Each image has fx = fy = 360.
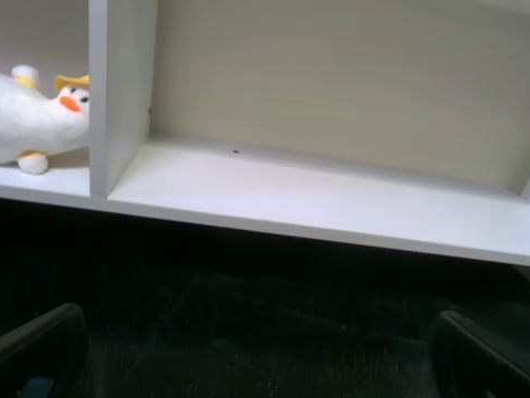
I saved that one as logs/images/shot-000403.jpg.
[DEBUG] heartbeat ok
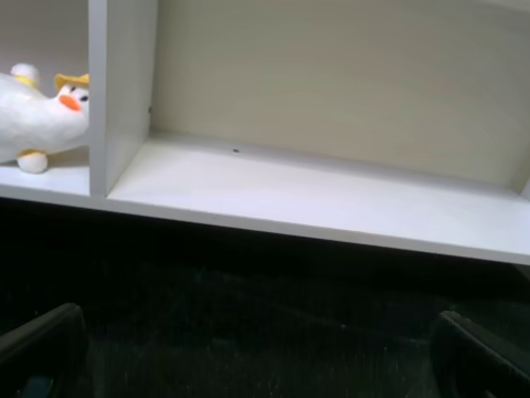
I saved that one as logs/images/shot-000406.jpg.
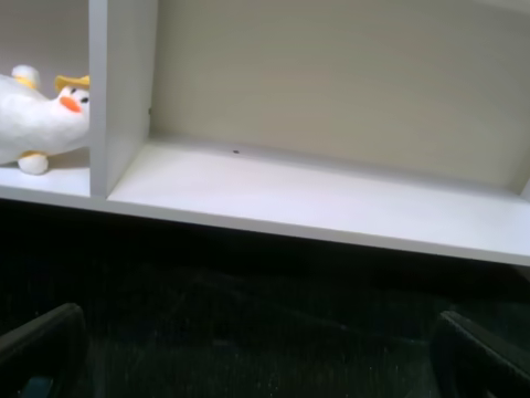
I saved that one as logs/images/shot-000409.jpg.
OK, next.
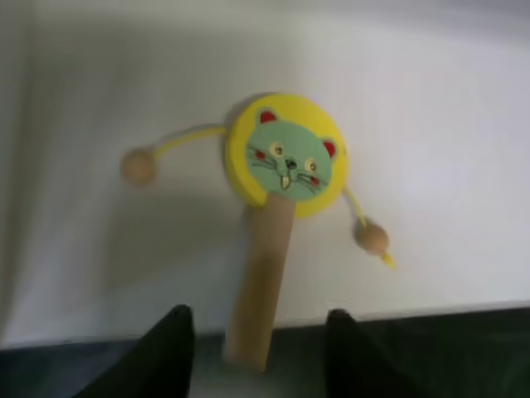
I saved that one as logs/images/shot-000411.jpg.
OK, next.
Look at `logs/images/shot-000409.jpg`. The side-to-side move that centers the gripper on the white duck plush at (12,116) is 20.4 centimetres left.
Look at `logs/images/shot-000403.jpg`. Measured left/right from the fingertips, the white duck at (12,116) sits 20.4 centimetres left.
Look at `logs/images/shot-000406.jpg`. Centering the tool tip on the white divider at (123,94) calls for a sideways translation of 13.2 centimetres left.
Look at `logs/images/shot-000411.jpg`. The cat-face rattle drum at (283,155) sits 8.2 centimetres from the gripper's fingertips.
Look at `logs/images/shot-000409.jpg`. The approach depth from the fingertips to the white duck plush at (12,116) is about 18.7 centimetres.
